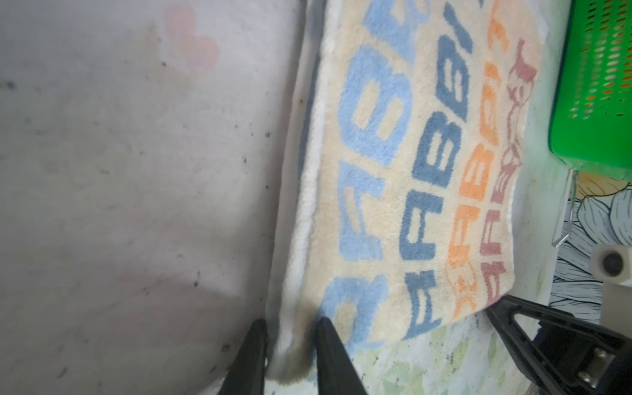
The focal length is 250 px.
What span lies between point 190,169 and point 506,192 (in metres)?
0.254

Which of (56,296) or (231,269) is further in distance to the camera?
(231,269)

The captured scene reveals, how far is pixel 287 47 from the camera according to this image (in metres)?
0.084

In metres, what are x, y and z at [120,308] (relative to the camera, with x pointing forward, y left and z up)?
(0.065, 0.053, -0.028)

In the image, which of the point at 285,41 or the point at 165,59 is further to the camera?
the point at 285,41

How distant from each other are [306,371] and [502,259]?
225 mm

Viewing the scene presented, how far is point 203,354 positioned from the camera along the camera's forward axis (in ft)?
0.274

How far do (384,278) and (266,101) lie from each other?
88mm

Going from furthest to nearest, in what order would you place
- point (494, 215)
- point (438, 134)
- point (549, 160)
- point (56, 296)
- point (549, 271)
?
point (549, 271) > point (549, 160) > point (494, 215) > point (438, 134) > point (56, 296)

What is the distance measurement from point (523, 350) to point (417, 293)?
0.172 m

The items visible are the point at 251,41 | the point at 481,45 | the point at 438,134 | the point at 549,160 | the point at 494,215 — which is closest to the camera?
the point at 251,41

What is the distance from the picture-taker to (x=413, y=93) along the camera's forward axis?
0.114m

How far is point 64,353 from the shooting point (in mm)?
59

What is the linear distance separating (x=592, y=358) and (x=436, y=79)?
0.827 ft

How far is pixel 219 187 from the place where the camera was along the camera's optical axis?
7.8 centimetres

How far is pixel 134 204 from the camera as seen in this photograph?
2.52 inches

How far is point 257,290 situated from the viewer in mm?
94

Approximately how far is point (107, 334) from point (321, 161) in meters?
0.078

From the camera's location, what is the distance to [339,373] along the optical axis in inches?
2.75

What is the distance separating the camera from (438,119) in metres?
0.132

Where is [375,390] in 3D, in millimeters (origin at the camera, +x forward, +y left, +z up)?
(160, -35, -108)

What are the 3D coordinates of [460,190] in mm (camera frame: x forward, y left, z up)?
(167, -88, 4)
